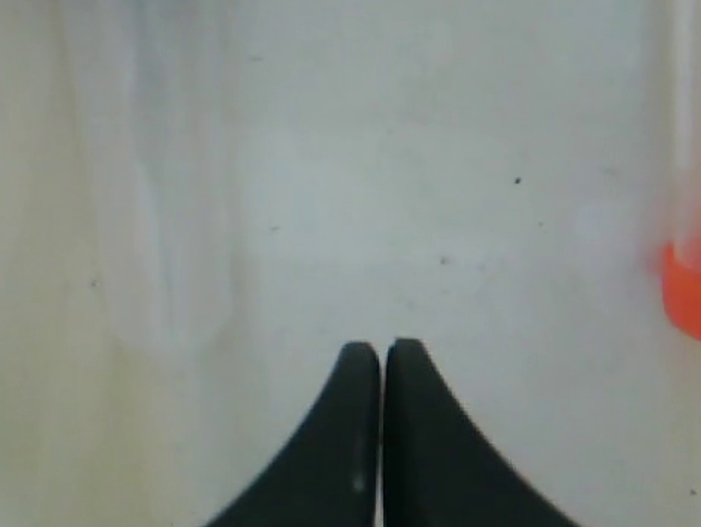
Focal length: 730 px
How far does the blue-capped tube at pixel column 151, row 97 lie from the point of view of this shot (cm)? A rough figure will do. -> Depth: 16 centimetres.
Compute the depth of pixel column 440, row 365 in camera coordinates. Measure in cm. A rough figure will do. -> 18 centimetres or so.
Pick the farther one: pixel column 464, row 144 or pixel column 302, row 500. -> Pixel column 464, row 144, by depth.
How far is pixel column 191, row 438 from where the picture was taken (cm)? A rough figure will do. -> 20 centimetres, roughly.
how far away is pixel column 415, row 490 from the camera in this shot
Measure in cm. A rough figure will do. -> Estimated at 8 centimetres.
